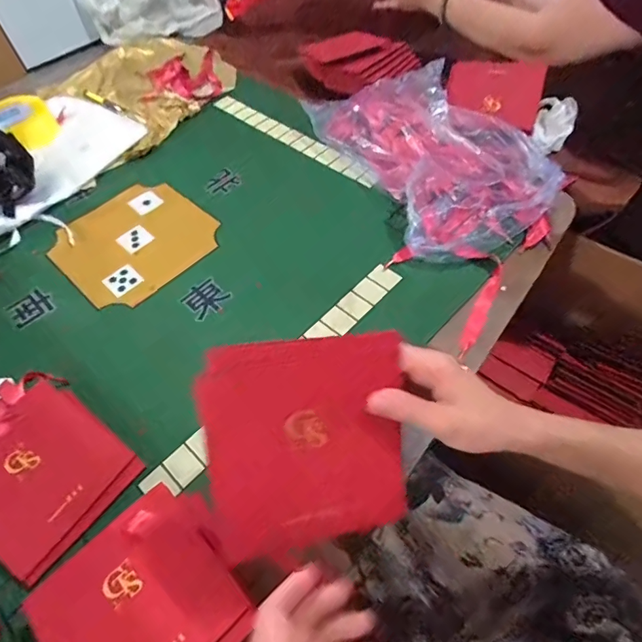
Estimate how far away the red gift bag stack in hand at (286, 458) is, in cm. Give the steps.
Opposite edges: (279, 340), (279, 560)
True size ≈ 15.7 cm
Apparent size = 560 − 340 = 220 px
Focal length ≈ 430 px
Distance from the camera = focal length × true size ÷ apparent size = 430 × 15.7 ÷ 220 = 30.7 cm
